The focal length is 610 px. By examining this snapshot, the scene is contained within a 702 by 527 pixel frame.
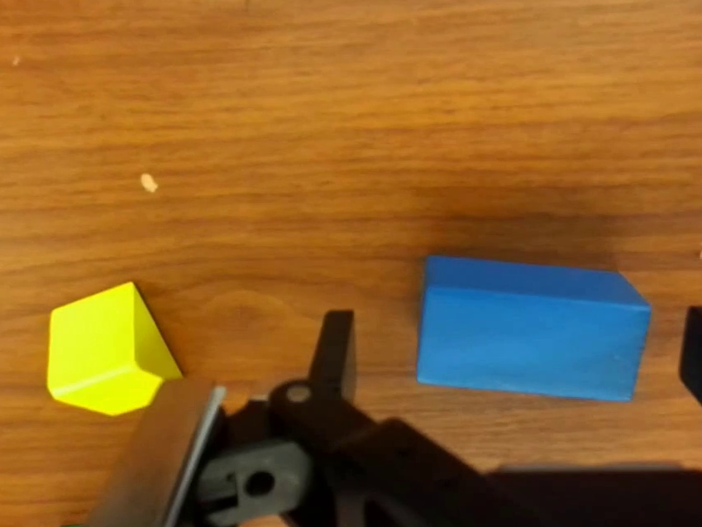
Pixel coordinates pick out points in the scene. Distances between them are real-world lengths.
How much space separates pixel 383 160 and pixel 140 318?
0.296 feet

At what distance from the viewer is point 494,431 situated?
7.98 inches

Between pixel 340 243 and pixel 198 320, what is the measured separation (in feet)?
0.176

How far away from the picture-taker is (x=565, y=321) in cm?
15.7

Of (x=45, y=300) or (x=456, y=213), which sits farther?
(x=45, y=300)

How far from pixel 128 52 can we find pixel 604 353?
15.8 centimetres

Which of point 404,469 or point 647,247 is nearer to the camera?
point 404,469

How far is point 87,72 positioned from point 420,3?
0.321ft

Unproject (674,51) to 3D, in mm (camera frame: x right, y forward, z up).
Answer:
(91, 161, 60)

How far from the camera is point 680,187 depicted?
0.171 m

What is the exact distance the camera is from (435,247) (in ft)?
0.611

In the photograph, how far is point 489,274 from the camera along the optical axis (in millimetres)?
171

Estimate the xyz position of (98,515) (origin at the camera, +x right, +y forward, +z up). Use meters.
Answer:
(-0.034, 0.088, -0.035)

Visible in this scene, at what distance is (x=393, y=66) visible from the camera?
17.3 centimetres

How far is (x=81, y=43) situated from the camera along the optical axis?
0.183 metres

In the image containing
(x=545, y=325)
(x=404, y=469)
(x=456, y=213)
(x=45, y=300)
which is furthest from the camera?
(x=45, y=300)

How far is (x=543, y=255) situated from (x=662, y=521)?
0.360 ft

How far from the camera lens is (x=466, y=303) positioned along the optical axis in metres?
0.160

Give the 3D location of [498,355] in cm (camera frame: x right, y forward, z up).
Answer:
(4.0, 16.2, -2.5)

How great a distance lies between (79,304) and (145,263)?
0.025 meters

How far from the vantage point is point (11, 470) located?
23.0 cm

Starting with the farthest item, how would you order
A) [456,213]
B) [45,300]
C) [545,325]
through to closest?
1. [45,300]
2. [456,213]
3. [545,325]
